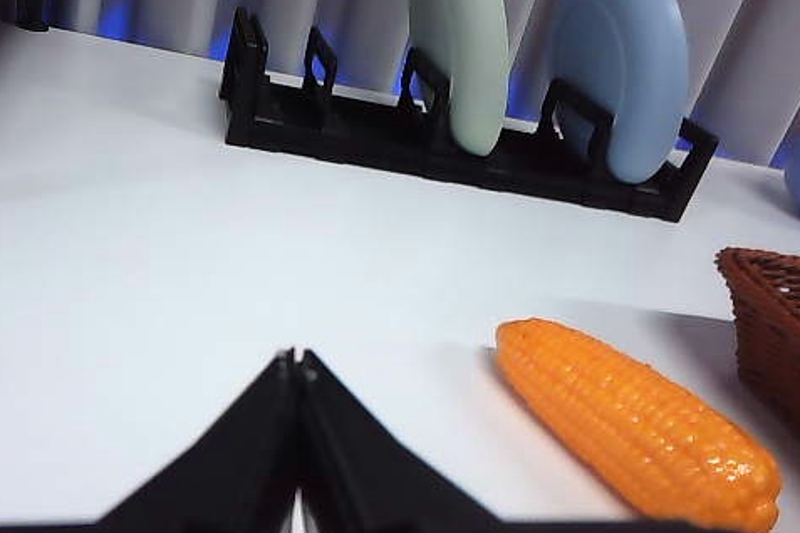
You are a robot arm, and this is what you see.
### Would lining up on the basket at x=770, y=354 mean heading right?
Yep.

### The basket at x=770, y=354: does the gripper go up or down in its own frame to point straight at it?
Down.

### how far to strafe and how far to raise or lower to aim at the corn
Right: 14.0 centimetres, down: 11.5 centimetres.

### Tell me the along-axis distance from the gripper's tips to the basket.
~24.3 centimetres.

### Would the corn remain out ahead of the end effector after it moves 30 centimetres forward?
Nope.

